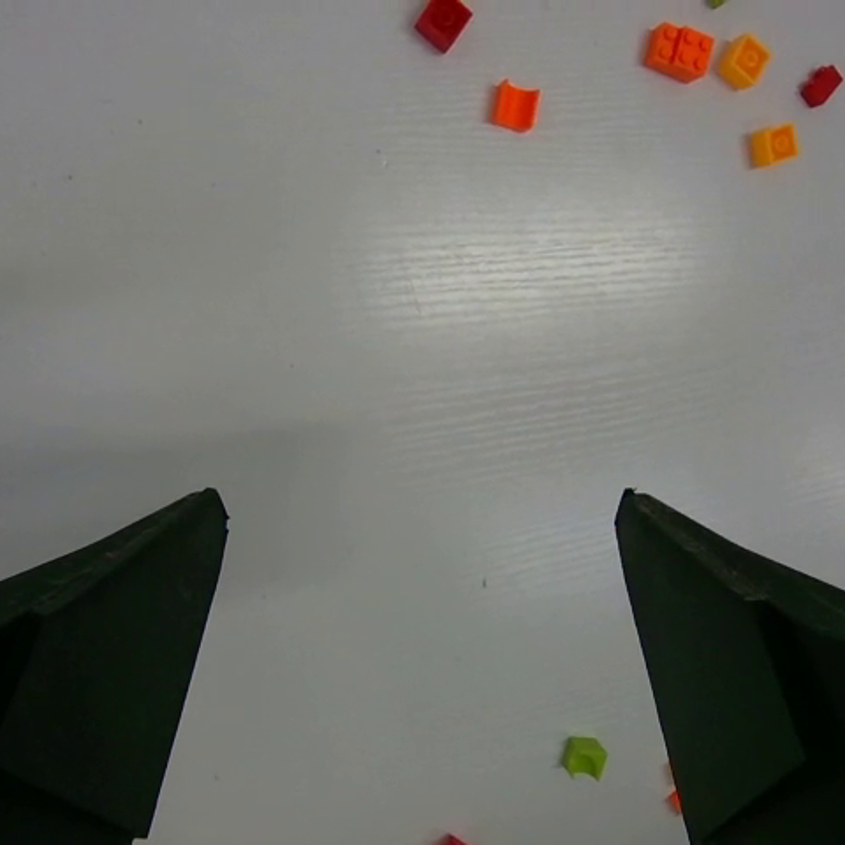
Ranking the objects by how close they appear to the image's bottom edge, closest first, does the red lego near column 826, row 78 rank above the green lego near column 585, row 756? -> no
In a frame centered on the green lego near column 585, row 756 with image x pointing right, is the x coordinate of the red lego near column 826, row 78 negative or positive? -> positive
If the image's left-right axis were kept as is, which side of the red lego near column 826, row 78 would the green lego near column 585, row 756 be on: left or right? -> left
